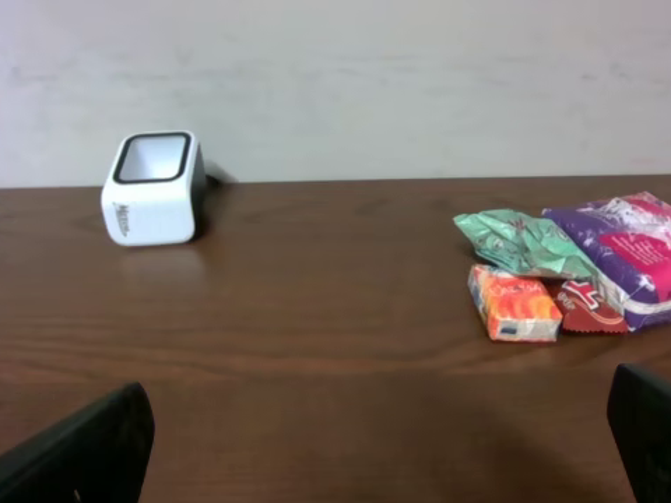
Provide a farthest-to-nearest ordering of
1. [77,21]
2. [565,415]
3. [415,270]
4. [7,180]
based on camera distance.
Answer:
[7,180], [77,21], [415,270], [565,415]

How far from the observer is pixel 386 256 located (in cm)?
44.9

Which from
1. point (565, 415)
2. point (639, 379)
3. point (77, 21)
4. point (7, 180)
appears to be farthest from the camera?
point (7, 180)

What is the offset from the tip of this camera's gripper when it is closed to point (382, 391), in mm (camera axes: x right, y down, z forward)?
(25, 61, 212)

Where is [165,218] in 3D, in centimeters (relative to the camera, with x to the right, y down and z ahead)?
(-16.9, -3.3, 46.8)

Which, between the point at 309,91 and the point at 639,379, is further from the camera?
the point at 309,91

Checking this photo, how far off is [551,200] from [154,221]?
0.453 meters

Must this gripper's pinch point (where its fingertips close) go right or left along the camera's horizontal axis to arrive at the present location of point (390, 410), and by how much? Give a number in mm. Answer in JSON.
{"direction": "right", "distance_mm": 29}

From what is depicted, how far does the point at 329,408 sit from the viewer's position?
298 mm

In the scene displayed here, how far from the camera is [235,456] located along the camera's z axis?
10.76 inches

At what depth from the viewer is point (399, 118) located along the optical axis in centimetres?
56.5

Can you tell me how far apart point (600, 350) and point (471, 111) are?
342mm

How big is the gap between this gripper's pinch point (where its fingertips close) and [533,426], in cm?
22.8

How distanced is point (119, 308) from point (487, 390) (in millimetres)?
309

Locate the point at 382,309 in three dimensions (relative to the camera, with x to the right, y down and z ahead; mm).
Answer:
(40, 49, 381)

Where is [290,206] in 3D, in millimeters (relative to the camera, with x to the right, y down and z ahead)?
(-54, -55, 555)

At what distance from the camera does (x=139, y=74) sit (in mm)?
557

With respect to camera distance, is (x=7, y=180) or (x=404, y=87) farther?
(x=7, y=180)

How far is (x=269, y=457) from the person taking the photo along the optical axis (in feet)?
0.891

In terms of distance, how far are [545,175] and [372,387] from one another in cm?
43.5

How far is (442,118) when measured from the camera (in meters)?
0.562

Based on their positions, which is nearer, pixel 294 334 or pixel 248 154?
pixel 294 334

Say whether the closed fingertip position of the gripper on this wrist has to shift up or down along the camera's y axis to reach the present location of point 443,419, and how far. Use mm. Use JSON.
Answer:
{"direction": "down", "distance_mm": 73}

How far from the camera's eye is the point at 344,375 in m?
0.322

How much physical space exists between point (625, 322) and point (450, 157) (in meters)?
0.325

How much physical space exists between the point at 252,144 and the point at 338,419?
40.6 centimetres

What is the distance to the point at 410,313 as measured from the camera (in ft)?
1.226
